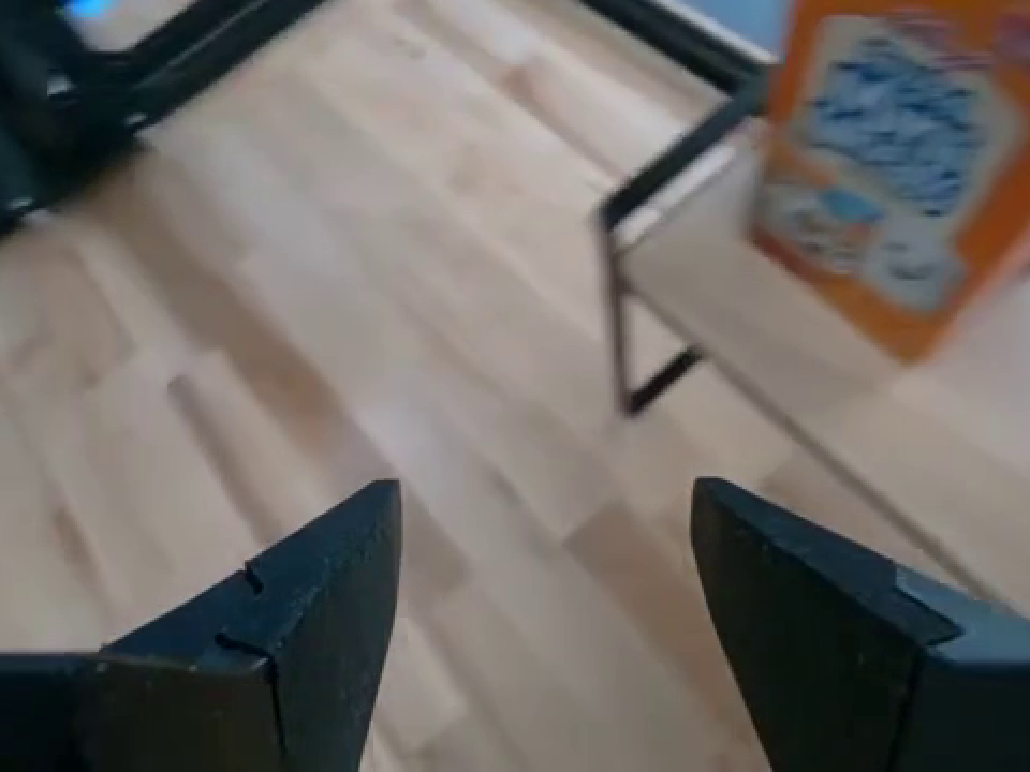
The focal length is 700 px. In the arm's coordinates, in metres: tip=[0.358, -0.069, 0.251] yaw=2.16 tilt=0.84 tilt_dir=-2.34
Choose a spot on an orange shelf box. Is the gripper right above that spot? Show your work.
Orange shelf box: at (928, 151)
Going straight down, the gripper lands at: (635, 654)
Error right in the image ≈ 0.084 m
Error up in the image ≈ 0.087 m
Image right, in the arm's axes = (cos(yaw), sin(yaw)) = (cos(2.16), sin(2.16)) = (-0.556, 0.831)
Image up, in the arm's axes = (-sin(yaw), cos(yaw)) = (-0.831, -0.556)
Move = error right * image right + error up * image up = 0.084 * (-0.556, 0.831) + 0.087 * (-0.831, -0.556) = (-0.119, 0.021) m
Goal = tip + move = (0.358, -0.069) + (-0.119, 0.021) = (0.239, -0.048) m
Length of the move = sqrt((-0.119)^2 + 0.021^2) = 0.121 m
Lined up (within 0.02 m)? 0.121 >= 0.02, so no
